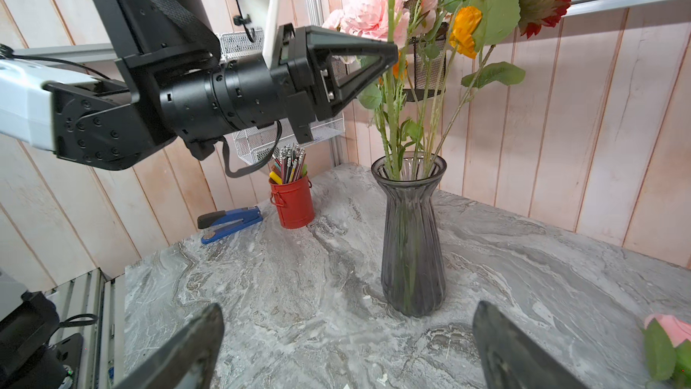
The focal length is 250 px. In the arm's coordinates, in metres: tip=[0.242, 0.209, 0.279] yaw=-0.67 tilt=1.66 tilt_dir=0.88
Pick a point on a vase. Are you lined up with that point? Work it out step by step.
Vase: pixel (412, 271)
Going straight down, the gripper lands: below the picture
Error right in the picture ≈ 0.059 m
Error up in the picture ≈ 0.217 m
Picture right, in the arm's axes = (cos(yaw), sin(yaw)) = (cos(-0.67), sin(-0.67)) = (0.784, -0.621)
Picture up, in the arm's axes = (-sin(yaw), cos(yaw)) = (0.621, 0.784)
Move = error right × picture right + error up × picture up = 0.059 × (0.784, -0.621) + 0.217 × (0.621, 0.784) = (0.181, 0.133) m
Target = tip + move = (0.242, 0.209) + (0.181, 0.133) = (0.423, 0.342) m
Distance to move = √(0.181² + 0.133²) = 0.225 m
Lined up (within 0.02 m)? 0.225 ≥ 0.02, so no
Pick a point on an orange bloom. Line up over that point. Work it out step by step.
Orange bloom: pixel (467, 18)
Going straight down, the gripper lands: below the picture
Error right in the picture ≈ 0.169 m
Error up in the picture ≈ 0.309 m
Picture right, in the arm's axes = (cos(yaw), sin(yaw)) = (cos(-0.67), sin(-0.67)) = (0.784, -0.621)
Picture up, in the arm's axes = (-sin(yaw), cos(yaw)) = (0.621, 0.784)
Move = error right × picture right + error up × picture up = 0.169 × (0.784, -0.621) + 0.309 × (0.621, 0.784) = (0.324, 0.137) m
Target = tip + move = (0.242, 0.209) + (0.324, 0.137) = (0.566, 0.346) m
Distance to move = √(0.324² + 0.137²) = 0.352 m
Already lined up (within 0.02 m)? 0.352 ≥ 0.02, so no
